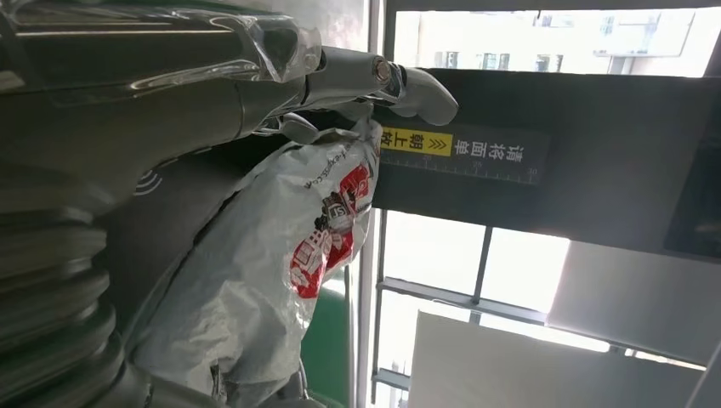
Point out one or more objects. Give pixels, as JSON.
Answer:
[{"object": "package", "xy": [281, 254]}]

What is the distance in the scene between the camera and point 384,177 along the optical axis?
39.0 centimetres
